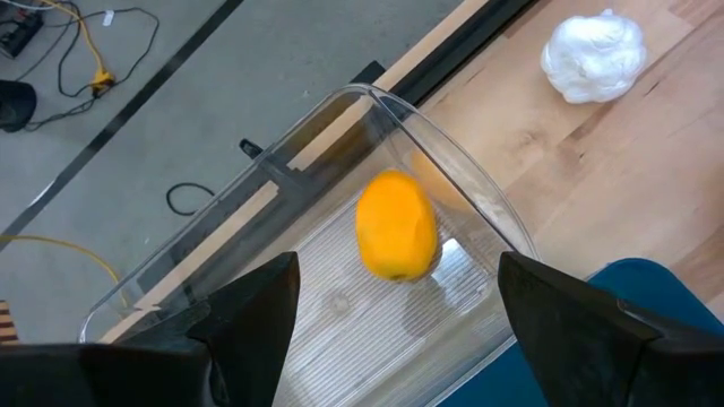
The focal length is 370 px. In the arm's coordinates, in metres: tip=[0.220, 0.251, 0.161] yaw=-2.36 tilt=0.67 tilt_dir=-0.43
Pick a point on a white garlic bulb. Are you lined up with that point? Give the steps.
White garlic bulb: pixel (594, 50)
Going straight down, the gripper lands at: (443, 292)
Error right in the picture: about 0.106 m
Error up in the picture: about 0.143 m
Picture right, in the arm's axes = (cos(yaw), sin(yaw)) = (cos(-2.36), sin(-2.36)) = (-0.710, -0.704)
Picture up, in the arm's axes = (-sin(yaw), cos(yaw)) = (0.704, -0.710)
Move = error right * picture right + error up * picture up = 0.106 * (-0.710, -0.704) + 0.143 * (0.704, -0.710) = (0.025, -0.176) m
Goal = tip + move = (0.220, 0.251) + (0.025, -0.176) = (0.245, 0.075) m
Length of the move = sqrt(0.025^2 + (-0.176)^2) = 0.178 m
Lined up (within 0.02 m)? 0.178 >= 0.02, so no
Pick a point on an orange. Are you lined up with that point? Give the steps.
Orange: pixel (396, 227)
Going straight down, the gripper lands at: (443, 292)
Error right in the picture: about -0.022 m
Error up in the picture: about 0.037 m
Picture right, in the arm's axes = (cos(yaw), sin(yaw)) = (cos(-2.36), sin(-2.36)) = (-0.710, -0.704)
Picture up, in the arm's axes = (-sin(yaw), cos(yaw)) = (0.704, -0.710)
Move = error right * picture right + error up * picture up = -0.022 * (-0.710, -0.704) + 0.037 * (0.704, -0.710) = (0.042, -0.011) m
Goal = tip + move = (0.220, 0.251) + (0.042, -0.011) = (0.262, 0.240) m
Length of the move = sqrt(0.042^2 + (-0.011)^2) = 0.043 m
Lined up (within 0.02 m)? 0.043 >= 0.02, so no
